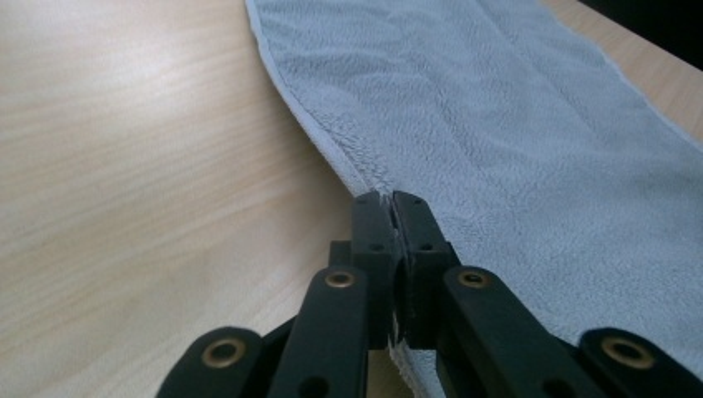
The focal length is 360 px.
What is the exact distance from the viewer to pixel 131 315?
5.07 inches

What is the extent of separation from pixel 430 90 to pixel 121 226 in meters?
0.192

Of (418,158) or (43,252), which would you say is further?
(418,158)

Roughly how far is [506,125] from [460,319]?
0.682ft

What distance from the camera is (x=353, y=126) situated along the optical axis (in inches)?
7.86

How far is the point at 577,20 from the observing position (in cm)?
43.5

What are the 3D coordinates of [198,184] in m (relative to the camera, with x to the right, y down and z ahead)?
(-0.072, -0.007, 0.168)

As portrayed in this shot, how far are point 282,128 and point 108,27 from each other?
0.420ft

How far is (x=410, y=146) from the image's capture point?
0.205 m

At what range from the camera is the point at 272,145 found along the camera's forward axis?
0.640 feet

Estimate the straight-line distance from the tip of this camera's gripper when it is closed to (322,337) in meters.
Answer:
0.061

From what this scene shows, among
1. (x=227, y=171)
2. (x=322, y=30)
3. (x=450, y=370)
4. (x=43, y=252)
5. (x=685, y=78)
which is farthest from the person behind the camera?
(x=685, y=78)

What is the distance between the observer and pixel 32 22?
0.204 m

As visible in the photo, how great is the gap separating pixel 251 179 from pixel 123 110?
0.077m

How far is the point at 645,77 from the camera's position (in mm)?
381

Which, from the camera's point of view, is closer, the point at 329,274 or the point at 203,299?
the point at 329,274

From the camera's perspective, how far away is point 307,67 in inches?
8.74

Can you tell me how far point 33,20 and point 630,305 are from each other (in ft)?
1.167

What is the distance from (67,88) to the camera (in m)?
0.182

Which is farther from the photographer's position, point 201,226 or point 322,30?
point 322,30

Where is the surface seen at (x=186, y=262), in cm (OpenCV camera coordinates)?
(-6.7, 2.6, 14.5)

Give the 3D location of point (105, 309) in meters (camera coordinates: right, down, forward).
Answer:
(-0.088, 0.039, 0.128)

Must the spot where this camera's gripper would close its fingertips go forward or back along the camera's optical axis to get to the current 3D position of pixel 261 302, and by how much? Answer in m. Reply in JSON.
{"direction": "forward", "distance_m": 0.030}

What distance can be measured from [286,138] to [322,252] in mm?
73

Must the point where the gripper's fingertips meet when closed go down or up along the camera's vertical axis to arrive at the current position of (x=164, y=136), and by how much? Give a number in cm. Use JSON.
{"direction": "up", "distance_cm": 3.9}

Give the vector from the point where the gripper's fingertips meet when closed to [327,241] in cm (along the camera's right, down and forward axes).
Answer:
(-2.1, 1.2, 5.4)

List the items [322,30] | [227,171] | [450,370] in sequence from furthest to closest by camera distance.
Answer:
[322,30] → [227,171] → [450,370]
